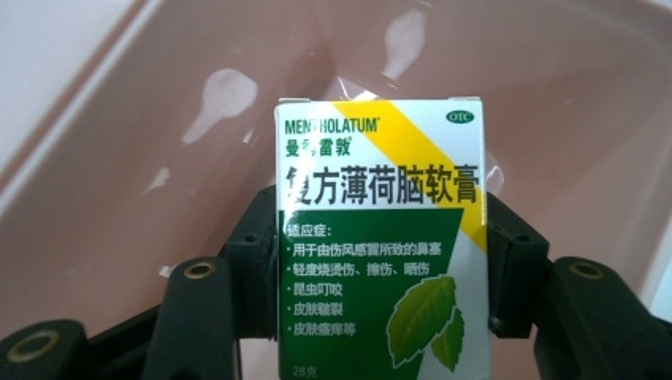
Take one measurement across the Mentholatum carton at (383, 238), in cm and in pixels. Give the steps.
Real size ≈ 4.9 cm
Endpoints: (278, 240), (485, 237)
Apparent size = sqrt((485 - 278)^2 + (240 - 237)^2) = 207 px
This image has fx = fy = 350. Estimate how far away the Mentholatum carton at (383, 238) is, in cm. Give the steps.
Distance from the camera = focal length * real size / apparent size = 350 * 4.9 / 207 = 8.3 cm
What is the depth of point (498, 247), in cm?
7.8
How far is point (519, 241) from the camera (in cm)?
7.4
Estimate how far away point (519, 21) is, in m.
0.131
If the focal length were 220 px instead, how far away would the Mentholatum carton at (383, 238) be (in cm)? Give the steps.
Distance from the camera = focal length * real size / apparent size = 220 * 4.9 / 207 = 5.2 cm
